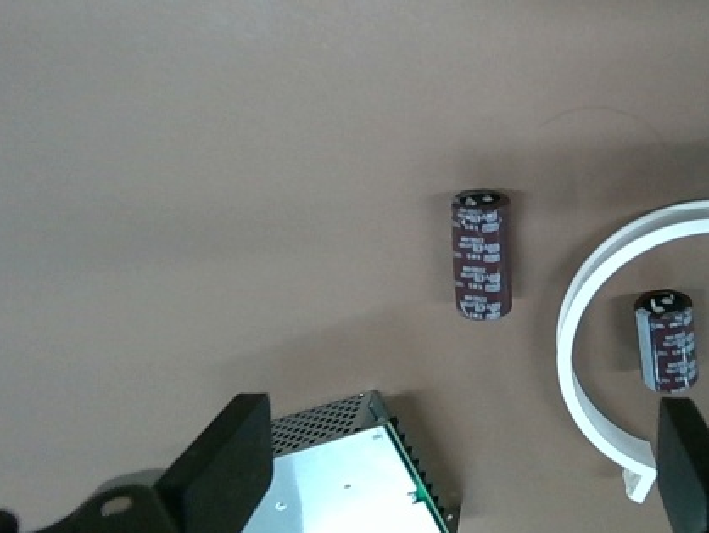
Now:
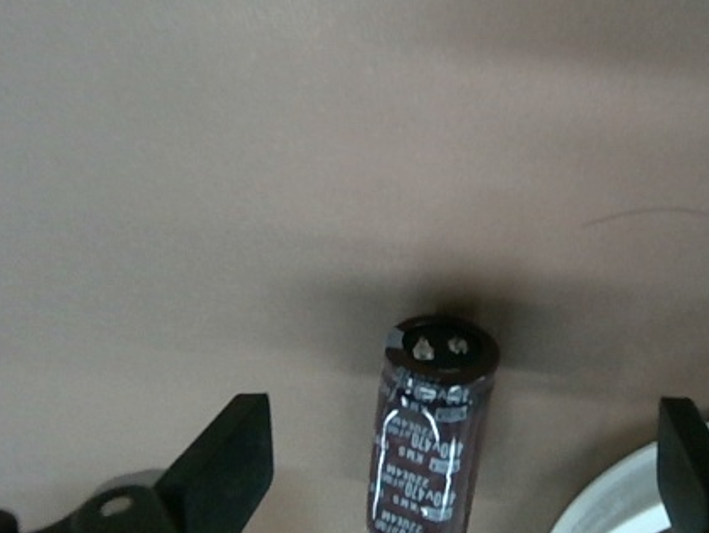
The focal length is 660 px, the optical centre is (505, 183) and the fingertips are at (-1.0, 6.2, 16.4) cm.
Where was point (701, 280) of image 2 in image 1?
[608, 143]
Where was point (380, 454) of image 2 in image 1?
[458, 262]
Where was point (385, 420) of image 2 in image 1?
[458, 242]
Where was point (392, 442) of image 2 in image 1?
[463, 252]
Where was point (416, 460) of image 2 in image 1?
[476, 258]
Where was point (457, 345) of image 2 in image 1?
[487, 198]
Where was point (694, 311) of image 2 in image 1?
[607, 161]
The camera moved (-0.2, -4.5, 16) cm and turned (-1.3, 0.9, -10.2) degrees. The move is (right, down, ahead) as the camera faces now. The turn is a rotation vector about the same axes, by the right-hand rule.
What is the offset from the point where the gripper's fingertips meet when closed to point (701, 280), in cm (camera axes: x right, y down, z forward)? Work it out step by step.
Match in image 1: (608, 143)
Lens distortion: small
With the camera's turn undone = (608, 143) rotated by (1.3, -0.9, 10.2) degrees = (604, 146)
Parallax in y = 146 - 280 = -134 px
Pixels from centre = 146 - 183 = -37 px
Depth = (focal length * move down - pixels from centre * move ahead) / parallax = (660 * (-4.5) - (-37) * 16) / (-134) = (-2970 - (-592)) / (-134) = -2378 / (-134) = 17.7 cm
Right of the camera = (x - centre x) * depth / focal length = (701 - 505) * 17.7 / 660 = 5.3 cm
Down from the camera = (y - centre y) * depth / focal length = (280 - 183) * 17.7 / 660 = 2.6 cm
Offset = (right, down, depth) - fingertips = (5.3, 2.6, 17.7) - (-1.0, 6.2, 16.4) = (6.3, -3.6, 1.3) cm
Is that point where the fingertips would close? no
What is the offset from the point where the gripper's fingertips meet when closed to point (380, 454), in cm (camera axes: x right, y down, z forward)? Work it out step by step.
Match in image 1: (458, 262)
Lens distortion: small
With the camera's turn undone = (458, 262) rotated by (1.3, -0.9, 10.2) degrees = (436, 237)
Parallax in y = 237 - 454 = -217 px
Pixels from centre = 237 - 183 = 54 px
Depth = (focal length * move down - pixels from centre * move ahead) / parallax = (660 * (-4.5) - 54 * 16) / (-217) = (-2970 - 864) / (-217) = -3834 / (-217) = 17.7 cm
Right of the camera = (x - centre x) * depth / focal length = (380 - 505) * 17.7 / 660 = -3.4 cm
Down from the camera = (y - centre y) * depth / focal length = (454 - 183) * 17.7 / 660 = 7.3 cm
Offset = (right, down, depth) - fingertips = (-3.4, 7.3, 17.7) - (-1.0, 6.2, 16.4) = (-2.4, 1.1, 1.3) cm
Is that point where the fingertips would close? maybe
